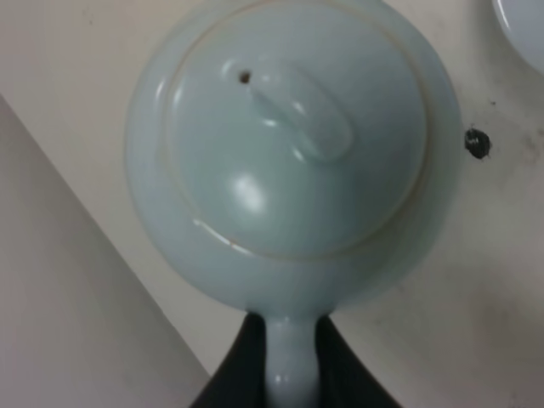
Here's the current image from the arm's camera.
**Question:** the surface at (507, 342) vs the surface at (229, 328), which is further away
**Answer:** the surface at (229, 328)

**Question:** Calculate the distance from the surface at (507, 342) to the surface at (470, 57). [cm]
**Answer:** ~10.8 centimeters

**Question:** Please estimate how far the surface at (467, 151) lies from the surface at (523, 237). [cm]
**Answer:** ~3.5 centimeters

**Question:** Tell me how far into the scene the surface at (57, 193) sits, measured from the camera. [cm]
**Answer:** ~45.6 centimeters

**Question:** Which is at a greater distance from the camera, the surface at (83, 87) or the surface at (523, 237)?
**Answer:** the surface at (83, 87)

**Question:** Does the gap between the lens and the surface at (470, 57) exceed 42 centimeters?
**Answer:** no

**Question:** Work out how far the surface at (467, 151) is from the camera's viewpoint. [cm]
**Answer:** ~17.9 centimeters

